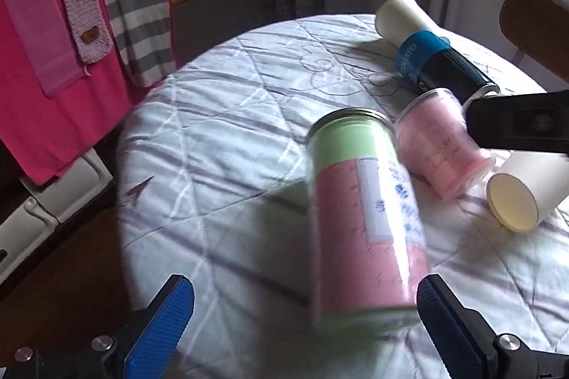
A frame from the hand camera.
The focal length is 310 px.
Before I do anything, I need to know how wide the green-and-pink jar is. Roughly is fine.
~2 inches
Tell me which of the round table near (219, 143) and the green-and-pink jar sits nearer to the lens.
The green-and-pink jar
